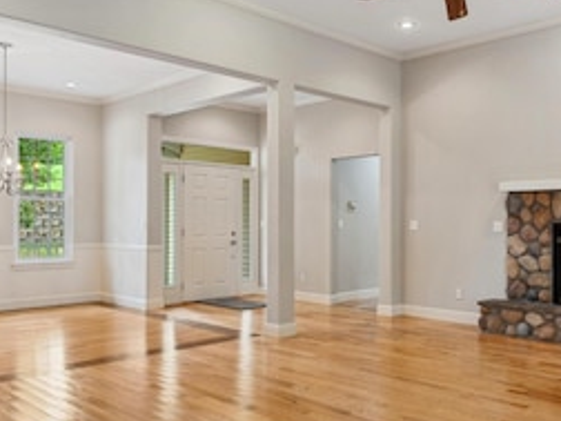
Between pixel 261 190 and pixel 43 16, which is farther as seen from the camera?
pixel 261 190

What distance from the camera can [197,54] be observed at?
5.61 m

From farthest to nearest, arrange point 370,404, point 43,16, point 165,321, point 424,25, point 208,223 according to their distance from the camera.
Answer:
point 208,223
point 165,321
point 424,25
point 43,16
point 370,404

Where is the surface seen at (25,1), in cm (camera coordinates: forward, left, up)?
(470, 170, 146)

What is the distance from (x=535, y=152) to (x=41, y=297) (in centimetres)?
702

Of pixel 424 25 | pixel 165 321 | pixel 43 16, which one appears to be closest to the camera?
pixel 43 16

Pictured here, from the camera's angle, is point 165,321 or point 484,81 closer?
point 484,81

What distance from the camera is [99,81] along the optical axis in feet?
28.1

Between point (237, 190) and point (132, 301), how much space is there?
2283 mm

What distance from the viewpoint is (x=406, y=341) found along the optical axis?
18.8 feet

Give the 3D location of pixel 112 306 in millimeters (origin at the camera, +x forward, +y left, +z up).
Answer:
(9293, 2252, -1363)

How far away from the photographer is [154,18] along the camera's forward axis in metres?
5.34

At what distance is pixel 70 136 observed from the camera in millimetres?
9580

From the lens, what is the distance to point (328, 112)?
8.80m

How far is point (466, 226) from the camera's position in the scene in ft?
21.8

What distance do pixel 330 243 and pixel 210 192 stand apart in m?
2.10

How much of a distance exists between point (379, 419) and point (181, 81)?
18.8ft

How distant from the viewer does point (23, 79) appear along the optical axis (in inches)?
340

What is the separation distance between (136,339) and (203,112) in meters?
4.10

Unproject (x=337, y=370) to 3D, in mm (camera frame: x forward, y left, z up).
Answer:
(4745, -478, -1252)

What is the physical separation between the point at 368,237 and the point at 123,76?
4.07m

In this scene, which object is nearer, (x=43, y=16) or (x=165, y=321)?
(x=43, y=16)

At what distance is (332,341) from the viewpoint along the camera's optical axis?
5883mm
